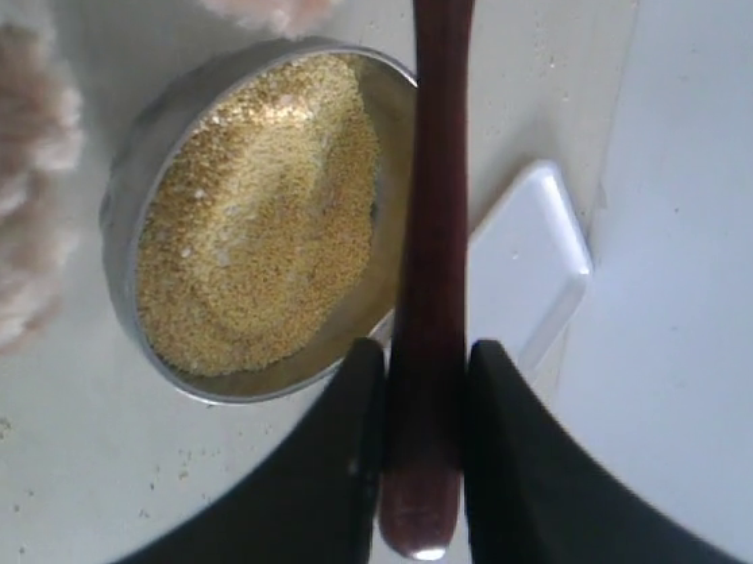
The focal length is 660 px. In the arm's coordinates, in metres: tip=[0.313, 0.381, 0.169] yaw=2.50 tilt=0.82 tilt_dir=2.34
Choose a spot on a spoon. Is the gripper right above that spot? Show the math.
Spoon: at (421, 482)
Where the gripper would land: (133, 193)
Error right in the image ≈ -0.014 m, ignoring height (the point only appears right of the landing spot because of the viewpoint)
Error up in the image ≈ -0.002 m
Image right, in the arm's axes = (cos(yaw), sin(yaw)) = (cos(2.50), sin(2.50)) = (-0.801, 0.598)
Image up, in the arm's axes = (-sin(yaw), cos(yaw)) = (-0.598, -0.801)
Move = error right * image right + error up * image up = -0.014 * (-0.801, 0.598) + (-0.002) * (-0.598, -0.801) = (0.012, -0.007) m
New position = tip + move = (0.313, 0.381) + (0.012, -0.007) = (0.325, 0.374) m
Distance to move = sqrt(0.012^2 + (-0.007)^2) = 0.014 m
Lined up (within 0.02 m)? 0.014 < 0.02, so yes
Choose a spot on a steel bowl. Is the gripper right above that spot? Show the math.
Steel bowl: at (166, 124)
Where the gripper would land: (133, 193)
Error right in the image ≈ 0.017 m
Error up in the image ≈ 0.014 m
Image right, in the arm's axes = (cos(yaw), sin(yaw)) = (cos(2.50), sin(2.50)) = (-0.801, 0.598)
Image up, in the arm's axes = (-sin(yaw), cos(yaw)) = (-0.598, -0.801)
Move = error right * image right + error up * image up = 0.017 * (-0.801, 0.598) + 0.014 * (-0.598, -0.801) = (-0.022, -0.001) m
New position = tip + move = (0.313, 0.381) + (-0.022, -0.001) = (0.291, 0.380) m
Distance to move = sqrt((-0.022)^2 + (-0.001)^2) = 0.022 m
Lined up (within 0.02 m)? 0.022 >= 0.02, so no
